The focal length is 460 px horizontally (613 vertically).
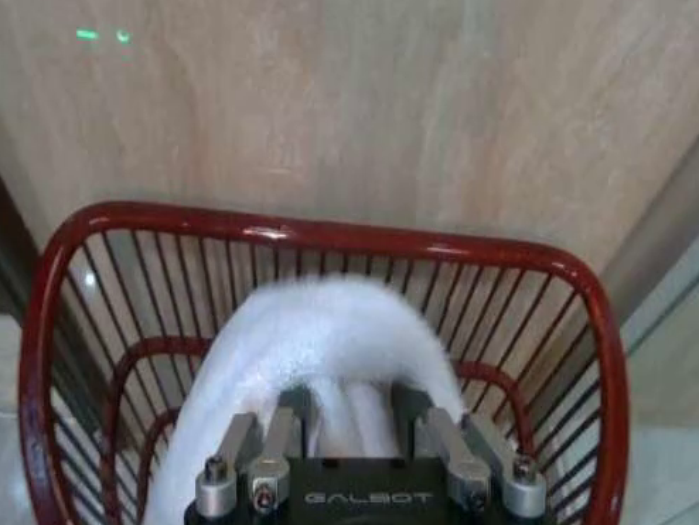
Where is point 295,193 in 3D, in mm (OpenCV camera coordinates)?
(-40, -38, 334)

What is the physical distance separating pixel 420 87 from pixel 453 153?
4.8cm

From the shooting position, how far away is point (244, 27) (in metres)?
0.258

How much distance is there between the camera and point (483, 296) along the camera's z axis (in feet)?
1.275

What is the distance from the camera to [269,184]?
32.9 cm

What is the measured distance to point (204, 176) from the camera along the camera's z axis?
326mm

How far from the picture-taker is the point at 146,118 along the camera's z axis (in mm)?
296

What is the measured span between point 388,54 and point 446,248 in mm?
119

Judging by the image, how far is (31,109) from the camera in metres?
0.294

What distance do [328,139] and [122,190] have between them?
0.531 feet

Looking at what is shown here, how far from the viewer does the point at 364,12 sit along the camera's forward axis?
0.826 feet

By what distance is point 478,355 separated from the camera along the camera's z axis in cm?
43.7

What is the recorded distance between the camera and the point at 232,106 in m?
0.290

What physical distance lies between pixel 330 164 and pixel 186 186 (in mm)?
108

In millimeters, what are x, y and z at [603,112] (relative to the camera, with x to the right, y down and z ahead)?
(158, -70, 290)

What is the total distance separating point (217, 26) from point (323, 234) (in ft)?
0.408

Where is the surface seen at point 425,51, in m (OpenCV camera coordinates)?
(0.044, -0.092, 0.266)

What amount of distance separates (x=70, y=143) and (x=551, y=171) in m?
0.333
